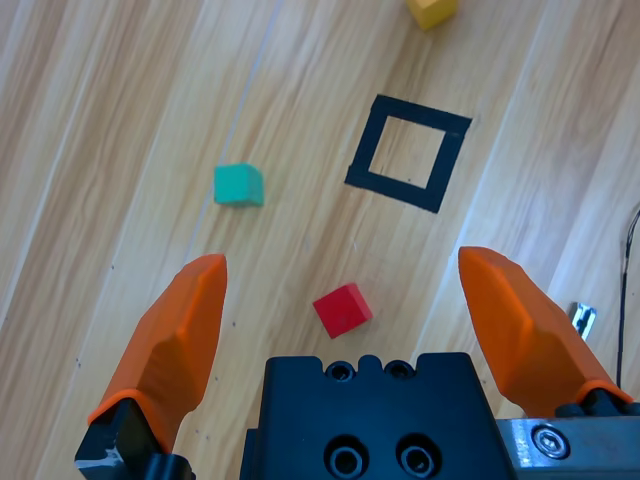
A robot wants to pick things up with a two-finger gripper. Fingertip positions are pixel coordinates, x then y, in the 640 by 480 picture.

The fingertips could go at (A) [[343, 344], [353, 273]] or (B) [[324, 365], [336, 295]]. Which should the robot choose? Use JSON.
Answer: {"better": "A", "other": "finger_hits_object"}

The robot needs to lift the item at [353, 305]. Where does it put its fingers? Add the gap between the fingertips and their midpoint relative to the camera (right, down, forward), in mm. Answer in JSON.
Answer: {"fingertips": [[339, 344], [353, 273]], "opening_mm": 75, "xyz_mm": [28, 68, 404]}

